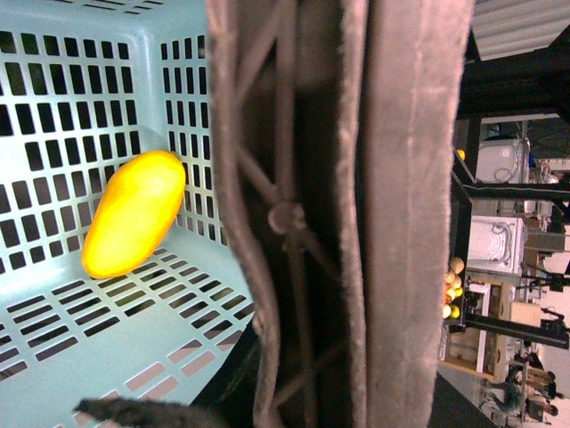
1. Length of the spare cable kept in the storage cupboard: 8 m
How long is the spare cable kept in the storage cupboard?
The spare cable is 8 m long.
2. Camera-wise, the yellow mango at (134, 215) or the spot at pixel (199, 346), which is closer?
The spot at pixel (199, 346).
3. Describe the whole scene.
A pale blue basket with slotted sides holds a single yellow, fruit-like object. A large brownish-mauve gripper part runs down the middle of the view, close to the camera. On the right is a cluttered room with white appliances and some round, colourful items, and it appears turned on its side.
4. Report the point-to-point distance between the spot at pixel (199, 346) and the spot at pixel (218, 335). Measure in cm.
1.5 cm.
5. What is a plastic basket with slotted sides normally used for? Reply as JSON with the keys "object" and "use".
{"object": "plastic basket", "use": "holding and carrying items"}
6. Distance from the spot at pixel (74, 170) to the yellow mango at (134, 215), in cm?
5.9 cm.
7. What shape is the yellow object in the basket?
It is a rounded, elongated oval.
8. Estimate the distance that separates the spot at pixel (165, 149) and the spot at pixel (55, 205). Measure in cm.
9.8 cm.
